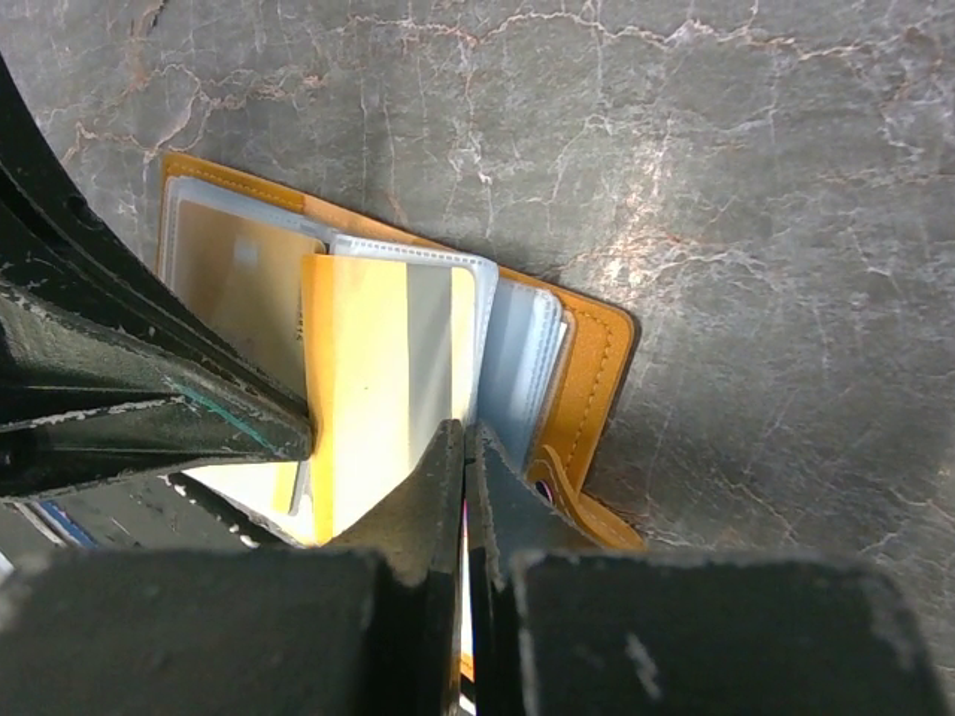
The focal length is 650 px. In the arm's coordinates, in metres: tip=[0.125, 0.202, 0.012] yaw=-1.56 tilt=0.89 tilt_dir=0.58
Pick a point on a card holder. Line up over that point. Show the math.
Card holder: pixel (600, 334)
Where the gripper would land: (490, 422)
Offset right in the image: about 0.028 m
Offset up in the image: about 0.024 m
Image right, in the arm's axes = (cos(yaw), sin(yaw)) = (cos(-1.56), sin(-1.56)) = (0.011, -1.000)
Image up, in the arm's axes = (-sin(yaw), cos(yaw)) = (1.000, 0.011)
Move = offset right * image right + offset up * image up = 0.028 * (0.011, -1.000) + 0.024 * (1.000, 0.011) = (0.024, -0.028) m
Goal = tip + move = (0.125, 0.202) + (0.024, -0.028) = (0.149, 0.174) m
Distance to move = sqrt(0.024^2 + (-0.028)^2) = 0.037 m
Lined up before moving (within 0.02 m)? 0.037 >= 0.02, so no
